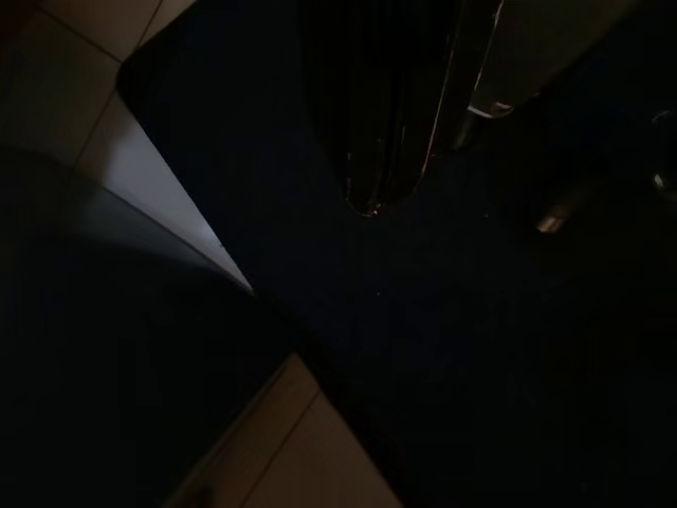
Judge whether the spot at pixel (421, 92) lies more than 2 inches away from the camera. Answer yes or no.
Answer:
yes
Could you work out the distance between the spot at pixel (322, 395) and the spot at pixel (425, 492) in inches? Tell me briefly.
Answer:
Estimated: 10.9 inches.
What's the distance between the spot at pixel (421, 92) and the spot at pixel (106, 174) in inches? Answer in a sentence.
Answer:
It comes to 36.0 inches.
